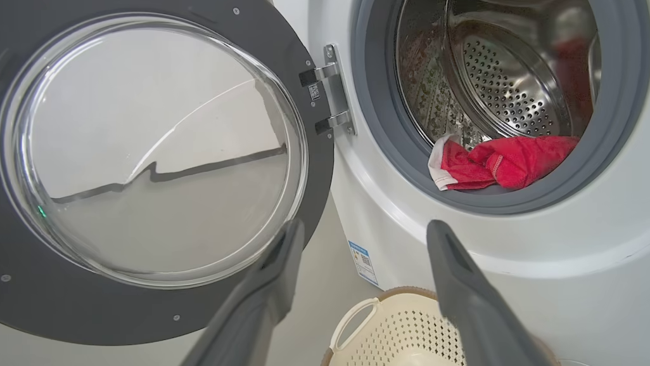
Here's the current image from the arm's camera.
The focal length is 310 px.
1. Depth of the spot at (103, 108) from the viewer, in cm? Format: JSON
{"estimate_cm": 35.2}
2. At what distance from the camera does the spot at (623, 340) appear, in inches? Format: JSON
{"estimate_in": 10.8}
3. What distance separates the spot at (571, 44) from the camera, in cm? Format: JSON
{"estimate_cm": 44.2}
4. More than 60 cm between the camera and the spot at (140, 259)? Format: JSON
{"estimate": false}
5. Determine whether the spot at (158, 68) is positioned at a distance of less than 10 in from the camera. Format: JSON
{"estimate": false}
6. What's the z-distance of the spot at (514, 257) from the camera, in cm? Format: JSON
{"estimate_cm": 35.6}
